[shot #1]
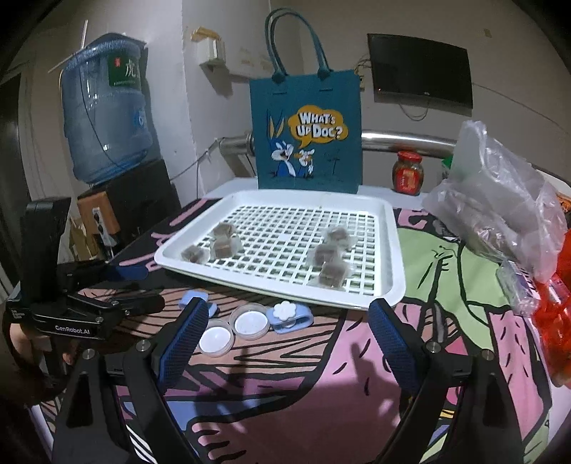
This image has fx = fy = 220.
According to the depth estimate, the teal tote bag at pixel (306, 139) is 47.6 centimeters from the camera.
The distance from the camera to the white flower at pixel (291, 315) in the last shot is 18.8 centimeters.
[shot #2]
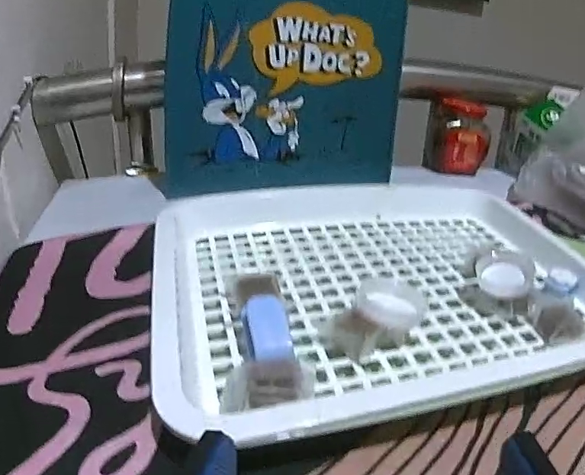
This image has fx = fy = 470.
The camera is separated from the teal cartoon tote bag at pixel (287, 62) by 48.4 centimeters.
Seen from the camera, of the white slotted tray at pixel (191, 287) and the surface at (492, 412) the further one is the white slotted tray at pixel (191, 287).
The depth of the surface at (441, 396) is 19.0 centimeters.
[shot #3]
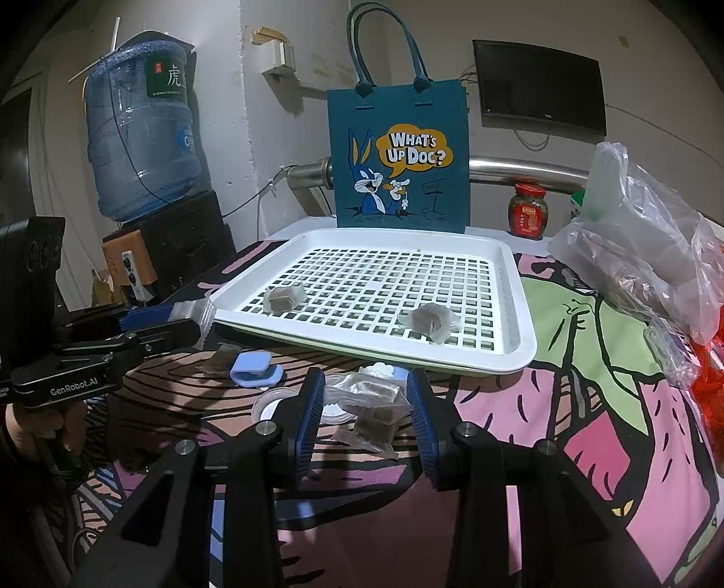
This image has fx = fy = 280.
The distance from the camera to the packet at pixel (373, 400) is 13.0 centimeters.
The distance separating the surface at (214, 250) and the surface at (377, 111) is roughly 45.5 centimeters.
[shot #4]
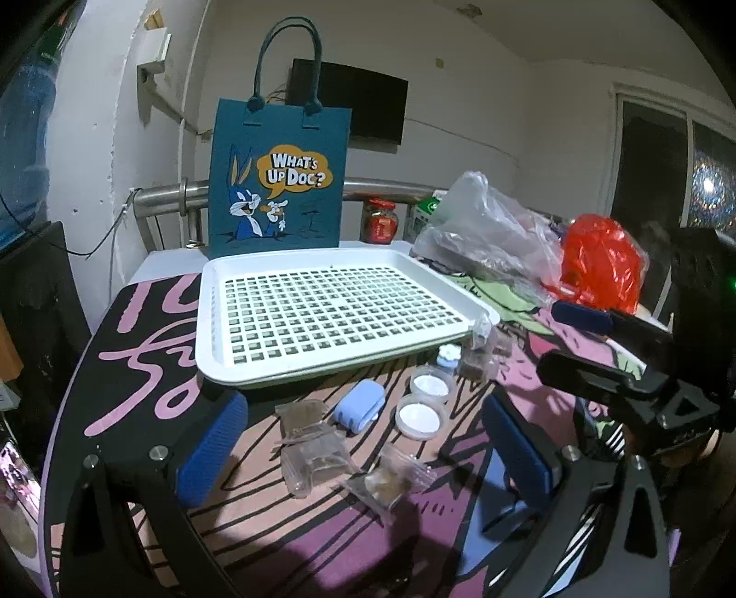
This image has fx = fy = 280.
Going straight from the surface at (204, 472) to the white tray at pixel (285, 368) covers 12.2 centimeters.
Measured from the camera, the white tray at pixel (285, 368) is 18.9 centimeters away.
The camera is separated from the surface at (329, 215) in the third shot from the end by 41.3 centimeters.
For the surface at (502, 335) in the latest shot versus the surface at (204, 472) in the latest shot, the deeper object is the surface at (502, 335) in the latest shot.
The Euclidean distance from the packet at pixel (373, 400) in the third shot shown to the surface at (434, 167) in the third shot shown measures 43.7 centimeters.
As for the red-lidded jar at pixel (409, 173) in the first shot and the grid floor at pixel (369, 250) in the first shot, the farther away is the red-lidded jar.
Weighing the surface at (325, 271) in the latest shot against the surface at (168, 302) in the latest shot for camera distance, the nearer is the surface at (168, 302) in the latest shot.
